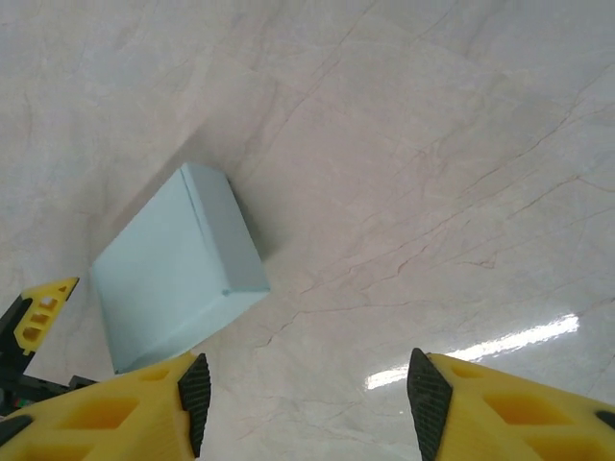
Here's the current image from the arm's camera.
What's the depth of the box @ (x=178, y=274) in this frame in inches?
approximately 10.5 inches
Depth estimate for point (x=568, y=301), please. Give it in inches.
approximately 8.2 inches
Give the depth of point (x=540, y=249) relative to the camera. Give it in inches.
approximately 8.2 inches
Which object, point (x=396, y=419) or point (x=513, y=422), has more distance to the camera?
point (x=396, y=419)
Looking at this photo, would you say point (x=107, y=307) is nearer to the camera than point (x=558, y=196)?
no
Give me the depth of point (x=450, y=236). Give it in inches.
approximately 9.0 inches
